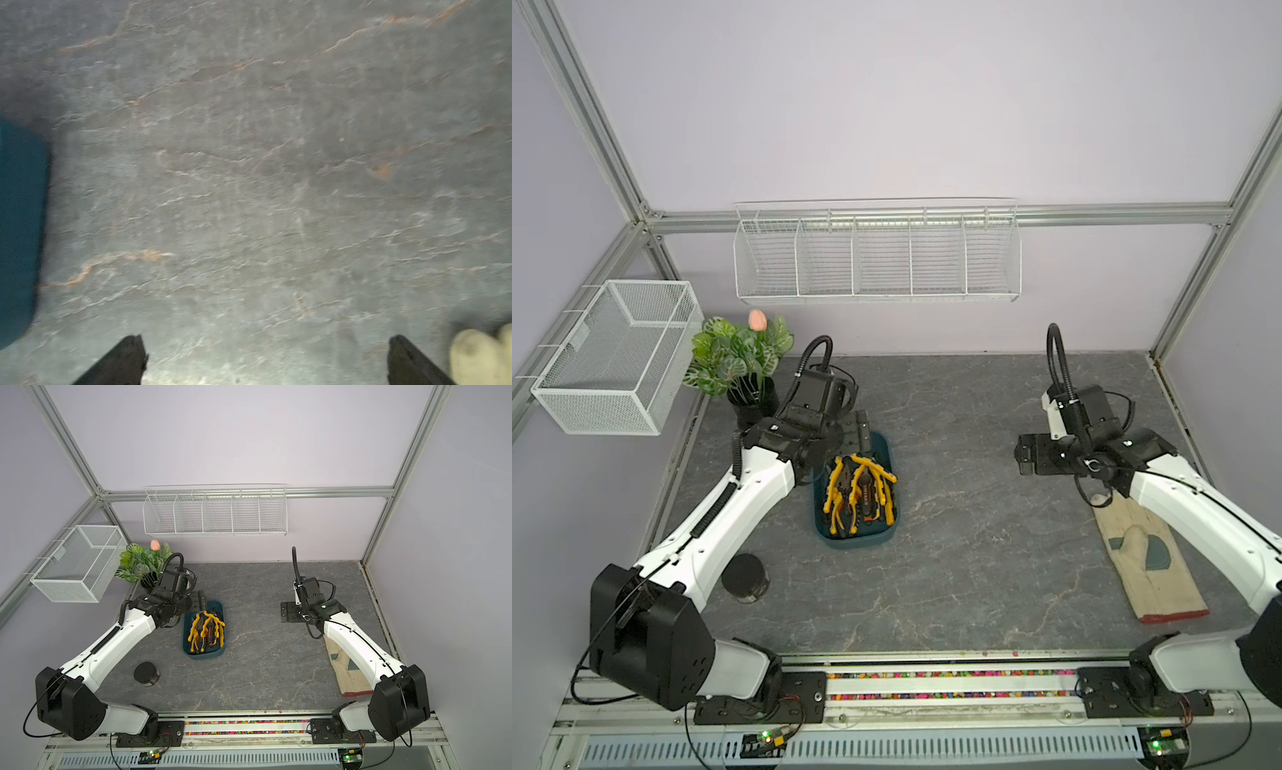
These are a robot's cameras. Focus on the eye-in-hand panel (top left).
gripper to the box at column 11, row 225: go left or go right?
(A) left
(B) right

A

